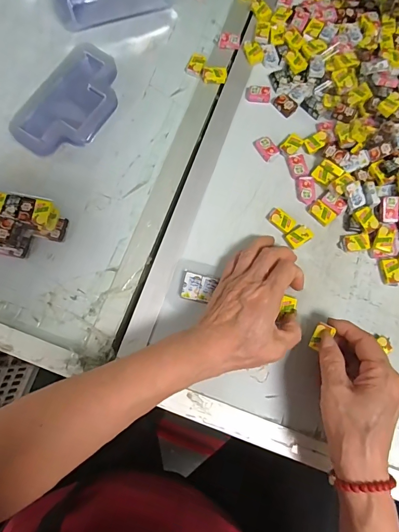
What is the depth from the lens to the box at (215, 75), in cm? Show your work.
Edge pixels: (201, 75), (227, 75)
Actual size across the view ≈ 3.1 cm
Apparent size = 227 - 201 = 26 px
Focal length ≈ 360 px
Depth = focal length · actual size / apparent size = 360 · 3.1 / 26 = 42.9 cm
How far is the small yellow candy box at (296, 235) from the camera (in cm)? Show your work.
Edge pixels: (287, 245), (309, 228)
Actual size across the view ≈ 2.9 cm
Apparent size = √((309 - 287)² + (245 - 228)²) = 28 px
Depth = focal length · actual size / apparent size = 360 · 2.9 / 28 = 37.3 cm
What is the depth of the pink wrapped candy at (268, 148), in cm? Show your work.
Edge pixels: (258, 138), (273, 158)
Actual size across the view ≈ 2.8 cm
Apparent size = √((273 - 258)² + (158 - 138)²) = 25 px
Depth = focal length · actual size / apparent size = 360 · 2.8 / 25 = 40.3 cm
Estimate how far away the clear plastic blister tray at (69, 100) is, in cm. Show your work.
Edge pixels: (112, 58), (30, 151)
Actual size across the view ≈ 14.2 cm
Apparent size = √((112 - 30)² + (151 - 58)²) = 124 px
Depth = focal length · actual size / apparent size = 360 · 14.2 / 124 = 41.2 cm
